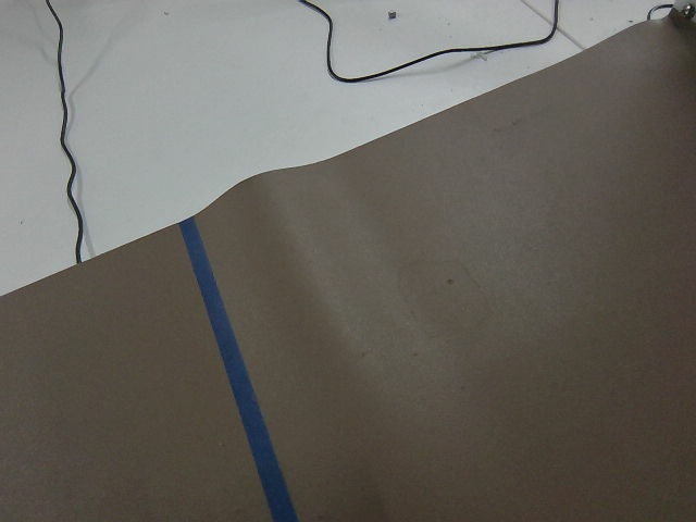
* **d(the surface at (322, 277), the surface at (567, 215)):** 14 cm
* **depth reading for the surface at (17, 298):** 30 cm
* **the surface at (355, 370) depth from viewpoint:** 25 cm
* **depth of the surface at (322, 277):** 28 cm
* **farther object (the surface at (444, 395) | the surface at (567, 215)):** the surface at (567, 215)
